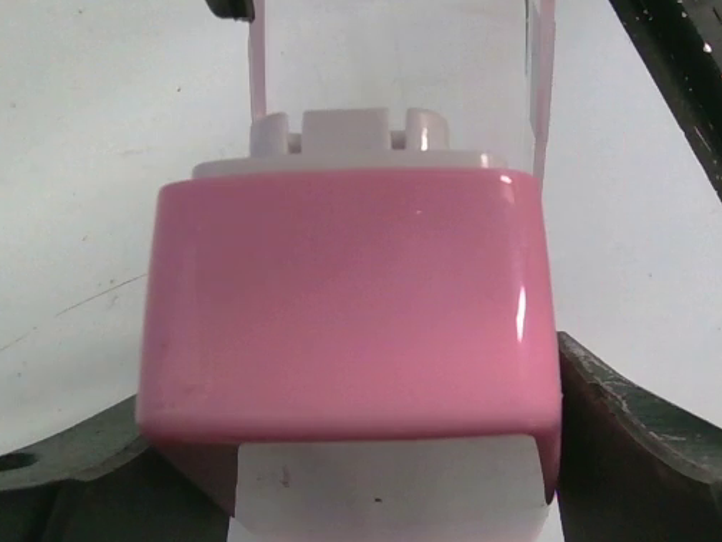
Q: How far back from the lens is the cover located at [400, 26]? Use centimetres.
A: 29.3 cm
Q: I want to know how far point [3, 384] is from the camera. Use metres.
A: 0.263 m
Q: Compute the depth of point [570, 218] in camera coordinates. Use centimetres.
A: 26.0 cm
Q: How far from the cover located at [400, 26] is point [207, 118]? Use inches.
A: 4.0 in
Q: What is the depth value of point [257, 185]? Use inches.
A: 2.4 in
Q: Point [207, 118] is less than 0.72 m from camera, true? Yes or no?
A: yes
